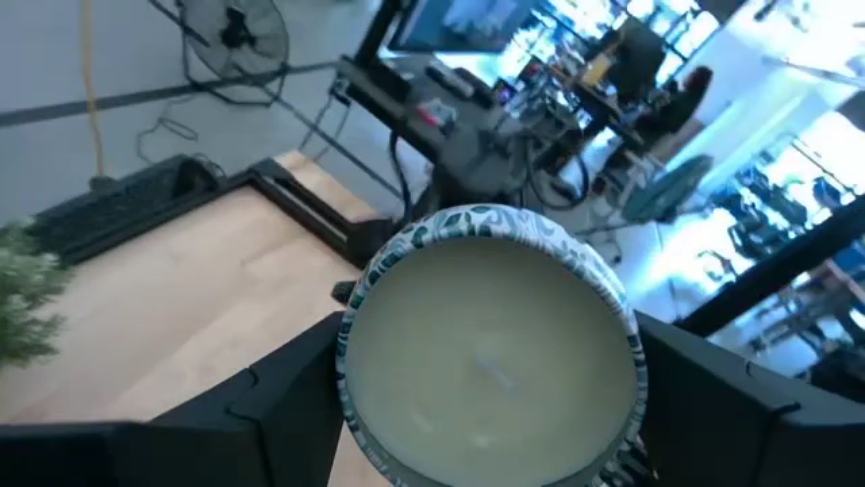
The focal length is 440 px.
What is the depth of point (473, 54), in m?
1.273
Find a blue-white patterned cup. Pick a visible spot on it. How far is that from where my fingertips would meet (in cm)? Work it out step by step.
Where the fingertips would meet: pixel (476, 324), depth ~ 11.0 cm
Blue-white patterned cup: pixel (488, 344), depth ~ 8.9 cm
Ahead = object depth - fingertip depth = 8.9 - 11.0 = -2.1 cm
Right of the fingertips ~ 0.1 cm
Down from the fingertips ~ 0.1 cm
Distance = sqrt(ahead**2 + right**2 + down**2) = sqrt((-2.1)**2 + 0.1**2 + 0.1**2) = 2.1 cm
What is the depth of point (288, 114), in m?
2.687
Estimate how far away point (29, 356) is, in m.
0.336
